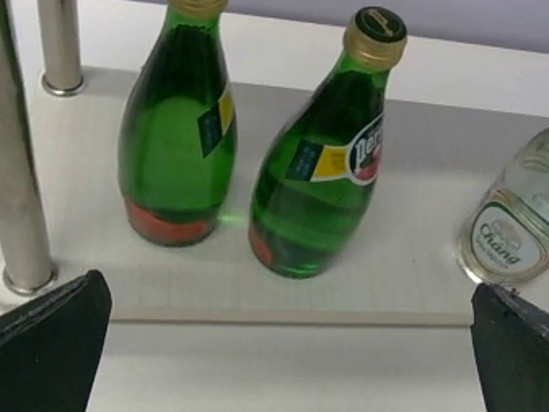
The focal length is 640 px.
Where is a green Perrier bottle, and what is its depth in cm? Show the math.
Pixel: (313, 189)
Edges: (289, 124), (380, 160)
Size in pixels = √((380 - 289)² + (160 - 124)²) = 98 px
Real size ≈ 5.2 cm
Distance = focal length × real size / size in pixels = 640 × 5.2 / 98 = 34.0 cm
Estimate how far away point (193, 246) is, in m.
0.411
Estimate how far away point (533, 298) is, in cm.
45.5
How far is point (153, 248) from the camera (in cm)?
40.3
